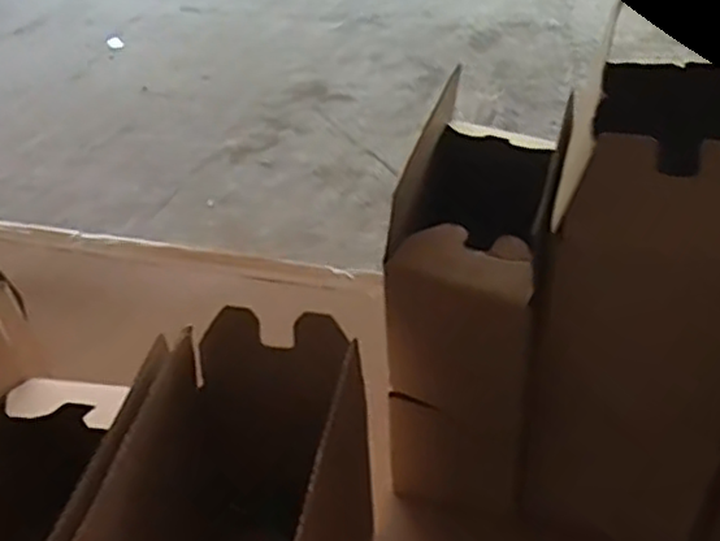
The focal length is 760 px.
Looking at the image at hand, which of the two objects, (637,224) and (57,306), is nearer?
(637,224)

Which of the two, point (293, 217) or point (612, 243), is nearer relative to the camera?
point (612, 243)

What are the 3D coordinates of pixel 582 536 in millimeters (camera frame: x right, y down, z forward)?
(178, 213, 611)

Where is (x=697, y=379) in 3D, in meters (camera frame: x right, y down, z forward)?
(0.219, 0.070, 0.495)

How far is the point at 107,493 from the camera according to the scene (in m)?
0.431

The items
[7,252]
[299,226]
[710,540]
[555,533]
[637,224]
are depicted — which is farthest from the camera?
[299,226]

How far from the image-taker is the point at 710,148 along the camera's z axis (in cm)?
44.0

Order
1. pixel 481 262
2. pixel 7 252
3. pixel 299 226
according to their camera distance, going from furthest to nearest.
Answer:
pixel 299 226 > pixel 7 252 > pixel 481 262

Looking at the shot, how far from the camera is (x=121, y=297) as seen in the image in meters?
0.931

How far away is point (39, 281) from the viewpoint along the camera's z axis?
0.974 metres

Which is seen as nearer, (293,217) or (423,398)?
(423,398)

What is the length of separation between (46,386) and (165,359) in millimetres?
124

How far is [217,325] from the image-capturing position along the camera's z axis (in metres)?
0.564

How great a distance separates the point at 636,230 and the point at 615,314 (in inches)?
2.21

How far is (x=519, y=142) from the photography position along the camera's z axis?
0.597 m

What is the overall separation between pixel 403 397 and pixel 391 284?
119 mm

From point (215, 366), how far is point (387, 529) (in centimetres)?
23.1

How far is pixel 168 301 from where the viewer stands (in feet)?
2.960

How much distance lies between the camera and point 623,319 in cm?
47.3

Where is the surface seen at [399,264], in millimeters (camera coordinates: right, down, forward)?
(27, -4, 525)

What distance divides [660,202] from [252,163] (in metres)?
2.409

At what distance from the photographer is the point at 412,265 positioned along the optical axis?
520 millimetres

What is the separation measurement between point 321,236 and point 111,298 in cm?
121.1
